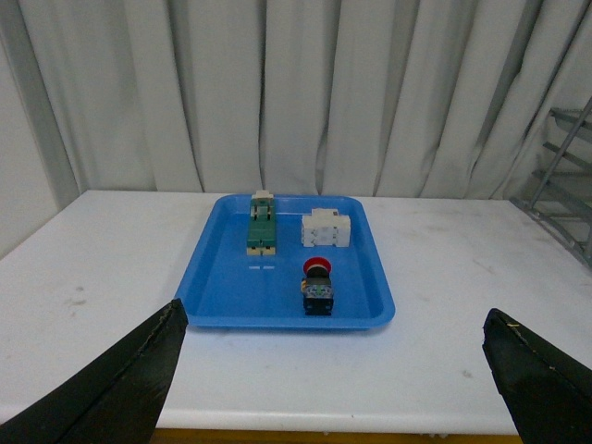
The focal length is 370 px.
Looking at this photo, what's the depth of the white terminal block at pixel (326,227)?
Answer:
58.1cm
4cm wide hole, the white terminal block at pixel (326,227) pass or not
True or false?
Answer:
false
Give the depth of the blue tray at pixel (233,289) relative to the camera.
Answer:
50.7cm
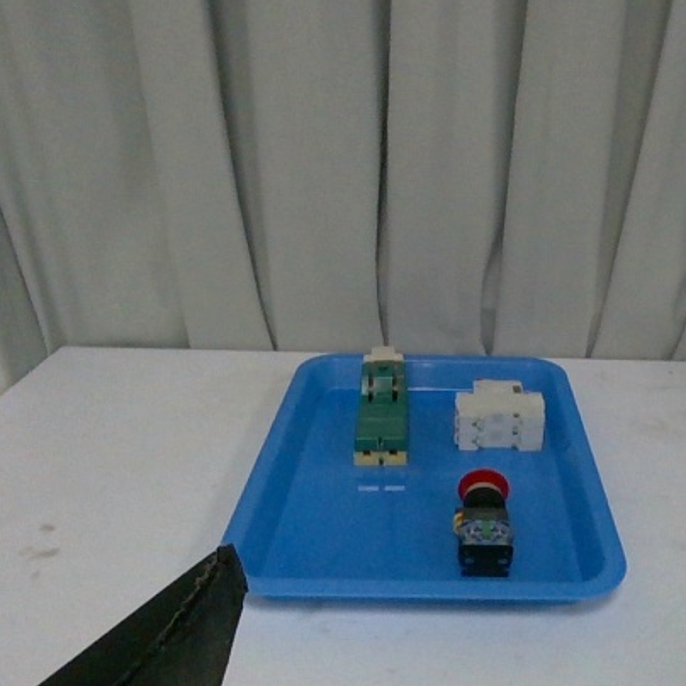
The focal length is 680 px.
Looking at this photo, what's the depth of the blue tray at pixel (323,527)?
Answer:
50.7cm
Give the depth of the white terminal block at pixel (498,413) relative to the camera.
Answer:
58.1cm
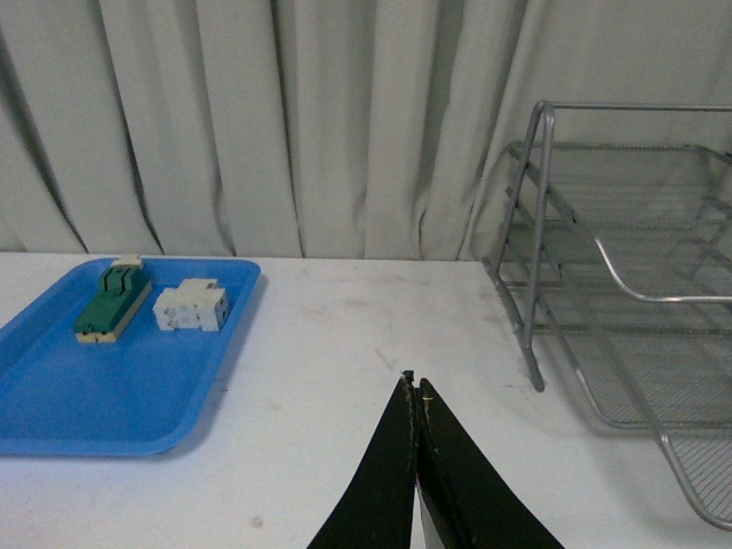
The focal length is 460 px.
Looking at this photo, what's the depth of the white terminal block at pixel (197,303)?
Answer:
53.6cm
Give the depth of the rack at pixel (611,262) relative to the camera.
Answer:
34.7cm
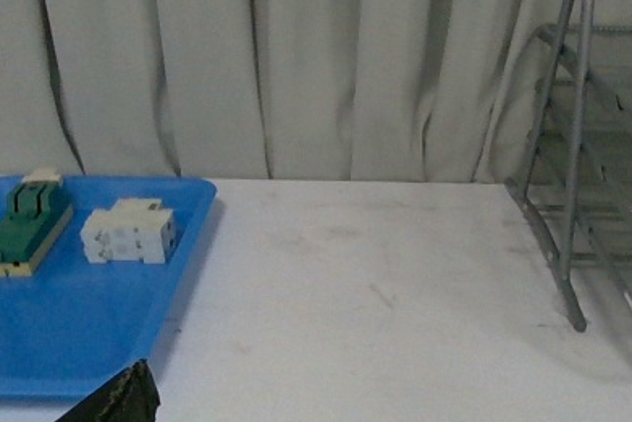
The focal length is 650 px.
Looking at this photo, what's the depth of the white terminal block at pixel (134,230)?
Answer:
58.7cm
